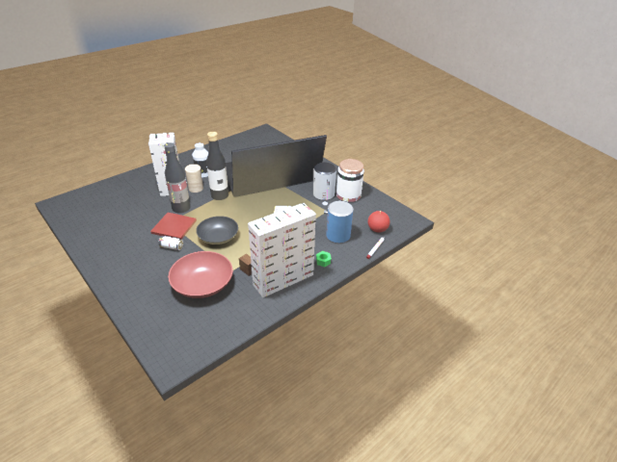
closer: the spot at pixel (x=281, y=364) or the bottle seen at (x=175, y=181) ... bottle seen at (x=175, y=181)
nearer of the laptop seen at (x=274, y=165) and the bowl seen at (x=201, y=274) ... bowl
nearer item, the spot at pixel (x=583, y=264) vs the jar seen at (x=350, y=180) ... jar seen at (x=350, y=180)
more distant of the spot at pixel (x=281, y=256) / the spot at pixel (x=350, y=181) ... spot at pixel (x=350, y=181)
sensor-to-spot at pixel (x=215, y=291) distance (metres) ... 1.15
